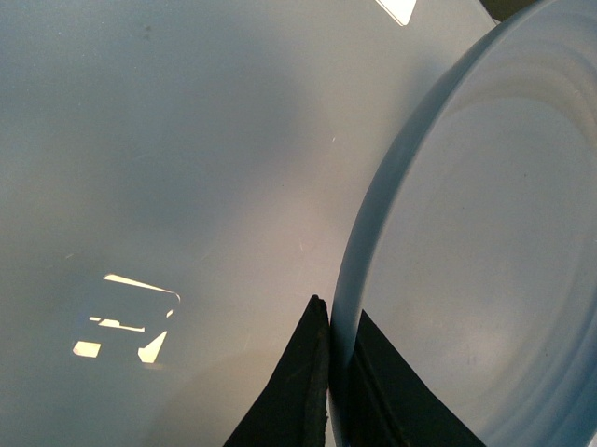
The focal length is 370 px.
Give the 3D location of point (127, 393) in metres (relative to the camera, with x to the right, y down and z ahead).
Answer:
(-0.144, 0.139, 0.311)

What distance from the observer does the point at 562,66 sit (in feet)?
0.442

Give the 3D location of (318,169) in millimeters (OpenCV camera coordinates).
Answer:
(22, -63, 400)

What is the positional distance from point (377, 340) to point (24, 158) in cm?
29.1

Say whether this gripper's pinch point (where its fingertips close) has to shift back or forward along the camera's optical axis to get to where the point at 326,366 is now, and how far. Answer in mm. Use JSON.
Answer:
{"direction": "back", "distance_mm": 27}

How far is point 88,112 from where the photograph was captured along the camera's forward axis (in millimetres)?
283

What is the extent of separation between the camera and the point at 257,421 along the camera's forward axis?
0.201 feet

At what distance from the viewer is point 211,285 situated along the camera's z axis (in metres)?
0.345

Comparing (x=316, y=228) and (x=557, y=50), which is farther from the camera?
(x=316, y=228)

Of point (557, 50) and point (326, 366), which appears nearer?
point (326, 366)

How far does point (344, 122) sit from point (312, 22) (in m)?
0.107

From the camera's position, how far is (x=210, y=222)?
341mm

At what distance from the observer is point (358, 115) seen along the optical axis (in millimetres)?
424

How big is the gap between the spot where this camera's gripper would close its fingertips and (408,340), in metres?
0.045

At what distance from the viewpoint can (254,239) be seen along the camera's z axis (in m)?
0.366

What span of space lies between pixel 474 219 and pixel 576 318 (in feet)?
0.349

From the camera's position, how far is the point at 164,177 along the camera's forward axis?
31.7 cm

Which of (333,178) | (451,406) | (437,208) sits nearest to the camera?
(437,208)

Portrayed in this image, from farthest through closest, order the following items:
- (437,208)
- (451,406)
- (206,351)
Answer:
1. (206,351)
2. (451,406)
3. (437,208)

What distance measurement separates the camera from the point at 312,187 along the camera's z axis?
0.398 m

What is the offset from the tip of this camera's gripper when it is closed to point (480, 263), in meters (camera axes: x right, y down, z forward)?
(0.062, -0.008, 0.042)

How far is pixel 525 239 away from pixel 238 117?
0.269 metres

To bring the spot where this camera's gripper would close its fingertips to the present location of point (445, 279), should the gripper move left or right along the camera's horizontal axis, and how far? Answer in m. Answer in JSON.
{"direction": "right", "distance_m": 0.044}

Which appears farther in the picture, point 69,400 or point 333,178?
point 333,178

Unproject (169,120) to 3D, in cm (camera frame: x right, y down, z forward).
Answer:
(-11.0, -9.2, 31.6)

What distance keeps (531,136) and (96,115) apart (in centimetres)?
29.0

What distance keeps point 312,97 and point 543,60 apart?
0.282 m
